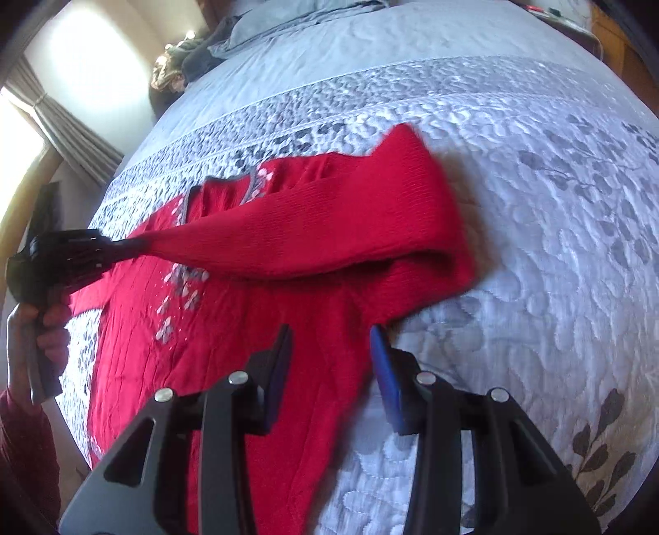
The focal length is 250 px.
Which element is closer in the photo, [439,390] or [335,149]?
[439,390]

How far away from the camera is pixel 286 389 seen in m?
0.16

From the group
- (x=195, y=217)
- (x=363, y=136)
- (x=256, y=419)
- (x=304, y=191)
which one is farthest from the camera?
(x=195, y=217)

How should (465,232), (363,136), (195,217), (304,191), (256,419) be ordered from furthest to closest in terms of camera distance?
1. (195,217)
2. (363,136)
3. (304,191)
4. (465,232)
5. (256,419)

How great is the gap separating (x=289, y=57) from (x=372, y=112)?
515 millimetres

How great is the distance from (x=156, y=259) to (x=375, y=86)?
0.41 metres

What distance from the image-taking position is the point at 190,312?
0.23m

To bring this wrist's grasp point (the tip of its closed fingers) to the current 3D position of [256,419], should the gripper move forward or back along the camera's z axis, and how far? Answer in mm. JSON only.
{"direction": "back", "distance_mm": 64}

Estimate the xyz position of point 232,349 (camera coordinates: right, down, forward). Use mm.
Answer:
(-81, 65, 191)

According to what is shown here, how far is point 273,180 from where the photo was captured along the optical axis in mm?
268

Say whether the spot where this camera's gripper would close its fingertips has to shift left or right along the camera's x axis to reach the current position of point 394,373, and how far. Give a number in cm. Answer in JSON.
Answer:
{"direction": "right", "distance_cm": 2.1}

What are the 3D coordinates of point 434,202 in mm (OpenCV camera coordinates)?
(63, -42, 142)

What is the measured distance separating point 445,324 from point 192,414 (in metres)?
0.14

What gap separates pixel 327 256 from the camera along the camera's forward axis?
0.18 meters

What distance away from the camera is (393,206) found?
0.516ft

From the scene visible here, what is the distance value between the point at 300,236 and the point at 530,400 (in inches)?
7.66

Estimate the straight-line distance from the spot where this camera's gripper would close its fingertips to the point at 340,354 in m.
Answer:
0.03

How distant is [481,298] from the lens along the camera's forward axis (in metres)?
0.14

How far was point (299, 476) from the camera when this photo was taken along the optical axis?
12.3 cm

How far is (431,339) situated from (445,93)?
0.30m

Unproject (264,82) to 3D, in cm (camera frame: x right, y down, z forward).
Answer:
(-17.0, -47.7, 49.3)

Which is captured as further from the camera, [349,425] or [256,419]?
[349,425]

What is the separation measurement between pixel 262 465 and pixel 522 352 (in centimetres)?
18.4

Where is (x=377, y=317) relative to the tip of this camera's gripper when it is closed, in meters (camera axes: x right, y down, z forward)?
(0.028, -0.007, 0.028)

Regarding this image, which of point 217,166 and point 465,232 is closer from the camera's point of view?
point 465,232

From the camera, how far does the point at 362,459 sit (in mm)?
120

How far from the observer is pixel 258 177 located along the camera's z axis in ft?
0.95
